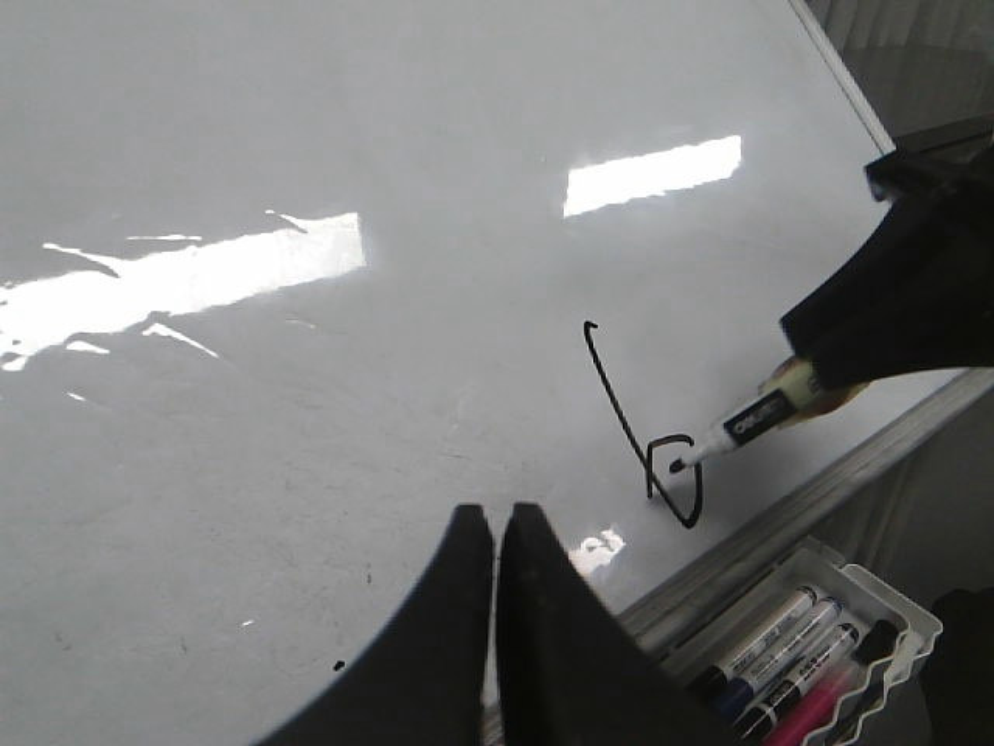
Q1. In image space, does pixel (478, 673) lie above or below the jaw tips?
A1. In the 2D image, pixel (478, 673) is below the jaw tips.

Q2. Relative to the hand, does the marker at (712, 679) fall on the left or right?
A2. Should be right.

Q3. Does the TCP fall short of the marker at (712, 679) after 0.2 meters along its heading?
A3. Yep.

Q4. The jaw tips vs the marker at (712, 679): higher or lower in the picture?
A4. In the picture, the jaw tips appear higher than the marker at (712, 679).

